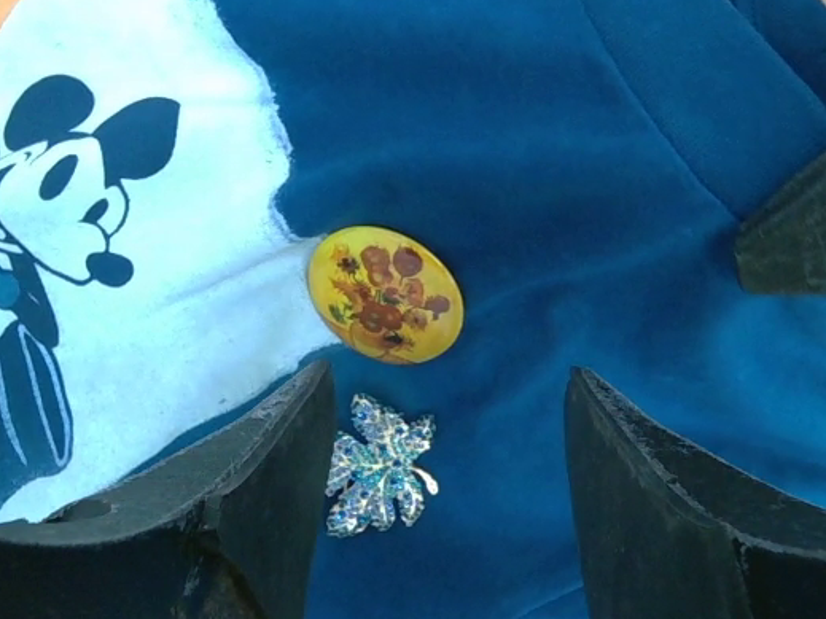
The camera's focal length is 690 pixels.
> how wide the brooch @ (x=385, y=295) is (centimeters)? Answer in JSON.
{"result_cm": 4.5}
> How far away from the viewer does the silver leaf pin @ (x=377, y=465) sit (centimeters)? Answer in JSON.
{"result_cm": 19.6}
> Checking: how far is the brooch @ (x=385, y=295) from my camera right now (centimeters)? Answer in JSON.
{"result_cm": 18.5}
